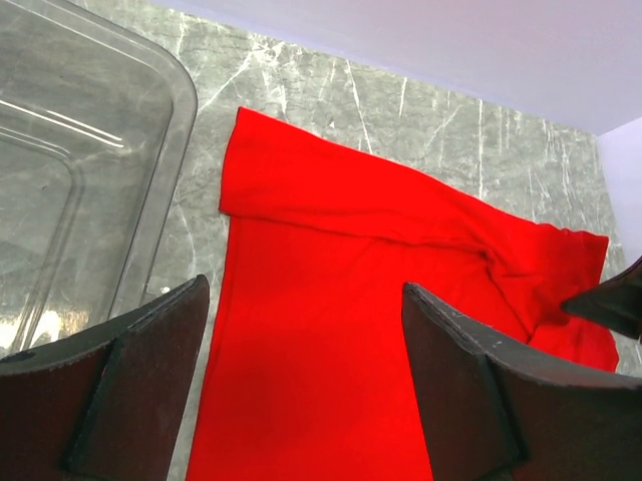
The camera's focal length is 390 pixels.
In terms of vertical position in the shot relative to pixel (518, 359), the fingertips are further up.
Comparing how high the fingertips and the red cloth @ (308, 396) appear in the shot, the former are higher.
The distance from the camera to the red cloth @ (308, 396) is 35 cm.
